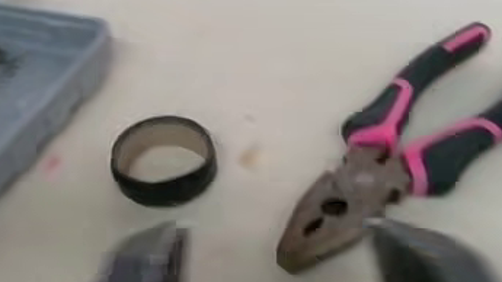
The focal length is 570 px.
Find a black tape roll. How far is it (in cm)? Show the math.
Location: (166, 131)
Endpoints: (111, 160), (216, 160)
Size in the image = 216 - 111 = 105 px
True size ≈ 4.2 cm
Distance from the camera = focal length × true size / size in the image = 570 × 4.2 / 105 = 22.8 cm
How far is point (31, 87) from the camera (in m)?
0.266
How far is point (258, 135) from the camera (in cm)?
23.9
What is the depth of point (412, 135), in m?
0.226
